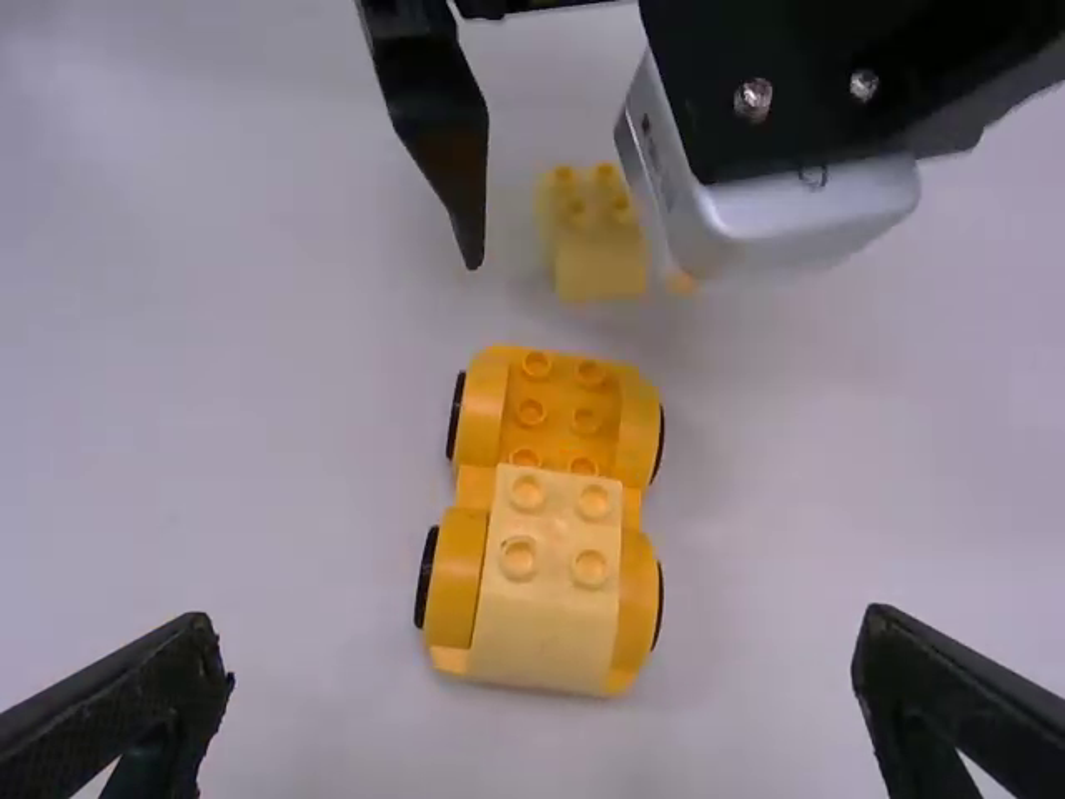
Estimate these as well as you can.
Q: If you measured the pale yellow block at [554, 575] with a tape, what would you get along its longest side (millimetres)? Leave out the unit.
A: 51
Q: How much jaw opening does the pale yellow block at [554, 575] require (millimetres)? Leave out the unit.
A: 31
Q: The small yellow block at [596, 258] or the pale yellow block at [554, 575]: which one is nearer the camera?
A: pale yellow block
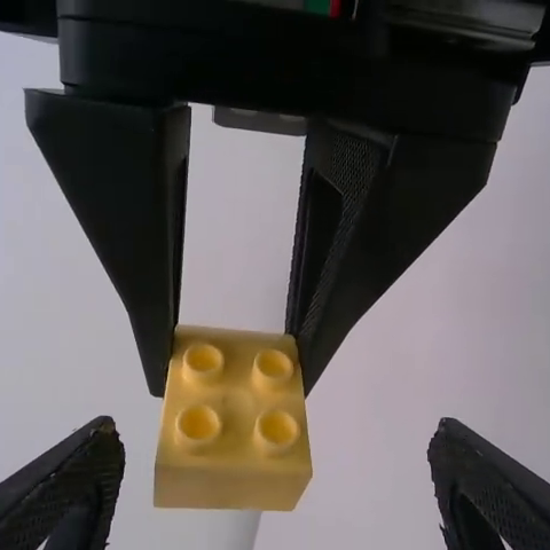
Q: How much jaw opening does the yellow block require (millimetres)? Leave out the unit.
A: 30
